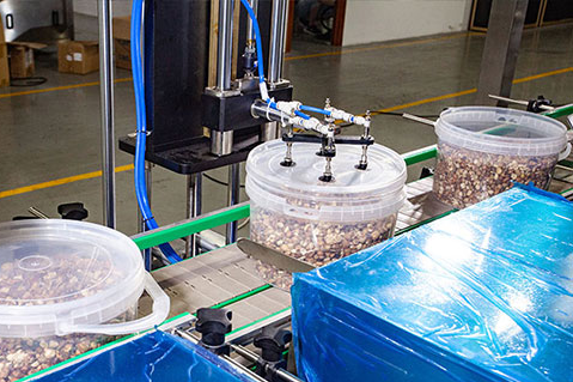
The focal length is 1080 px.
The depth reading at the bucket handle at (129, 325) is 4 ft.
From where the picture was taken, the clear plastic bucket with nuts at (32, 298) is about 5 ft away.
